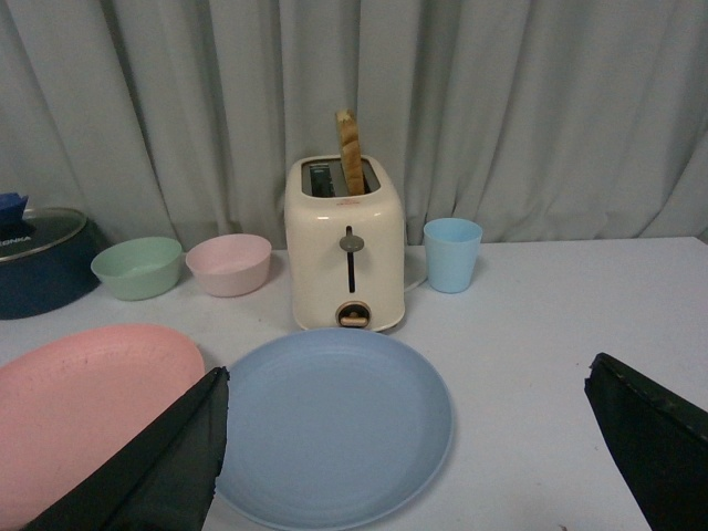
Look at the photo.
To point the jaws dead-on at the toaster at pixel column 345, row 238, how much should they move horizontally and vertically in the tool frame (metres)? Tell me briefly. Move the gripper 0.018 metres left and 0.123 metres down.
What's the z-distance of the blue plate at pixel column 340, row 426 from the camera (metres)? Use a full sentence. The blue plate at pixel column 340, row 426 lies at roughly 0.408 metres from the camera.
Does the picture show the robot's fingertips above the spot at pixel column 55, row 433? Yes.
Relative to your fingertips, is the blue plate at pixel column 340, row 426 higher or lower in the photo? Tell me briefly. The blue plate at pixel column 340, row 426 is lower in the photo.
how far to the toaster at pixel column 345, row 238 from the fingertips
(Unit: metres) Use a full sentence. The toaster at pixel column 345, row 238 sits 0.345 metres from the gripper's fingertips.
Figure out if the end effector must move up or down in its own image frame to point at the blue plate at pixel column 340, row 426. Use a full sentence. In image space, the end effector points at the blue plate at pixel column 340, row 426 after moving down.
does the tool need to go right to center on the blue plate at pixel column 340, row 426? No.
